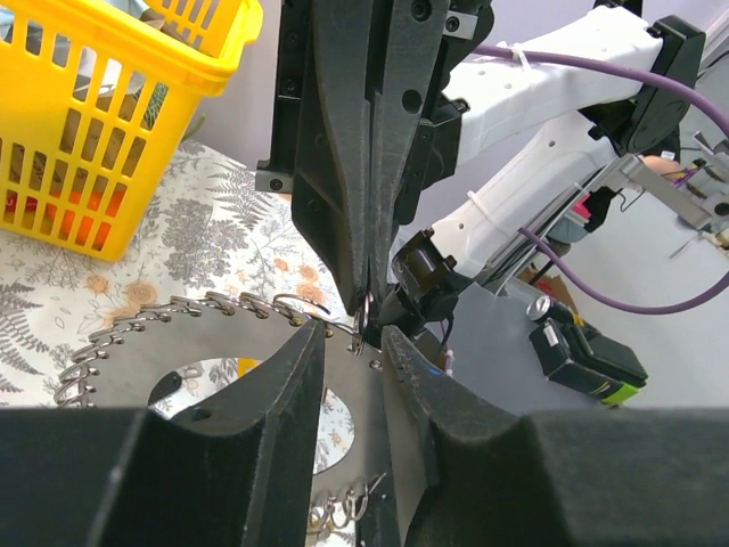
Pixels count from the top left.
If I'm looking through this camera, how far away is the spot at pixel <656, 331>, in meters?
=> about 2.238 meters
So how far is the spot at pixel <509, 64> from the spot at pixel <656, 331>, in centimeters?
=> about 240.8 centimeters
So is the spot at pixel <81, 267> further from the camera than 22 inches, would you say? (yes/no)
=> no
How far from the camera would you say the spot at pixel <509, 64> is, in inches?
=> about 13.1 inches
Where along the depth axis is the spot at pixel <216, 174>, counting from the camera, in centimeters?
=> about 64.7 centimeters
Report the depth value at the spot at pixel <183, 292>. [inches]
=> about 18.3 inches
